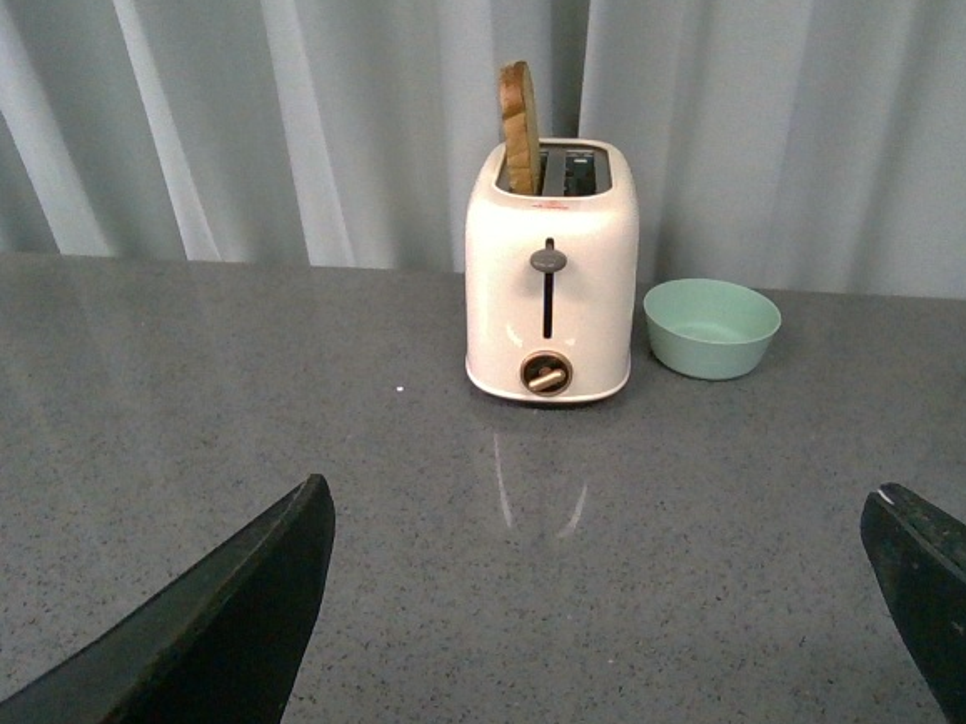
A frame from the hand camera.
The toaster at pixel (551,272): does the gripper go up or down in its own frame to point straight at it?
Down

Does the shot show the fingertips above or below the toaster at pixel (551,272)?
Below

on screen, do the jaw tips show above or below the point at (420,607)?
Above

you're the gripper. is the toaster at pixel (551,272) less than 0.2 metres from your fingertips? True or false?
False

